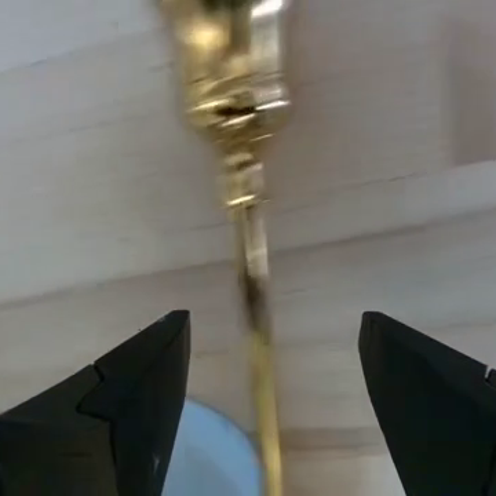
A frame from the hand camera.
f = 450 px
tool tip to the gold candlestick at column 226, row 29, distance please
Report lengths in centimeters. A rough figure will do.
My estimate: 7 centimeters.
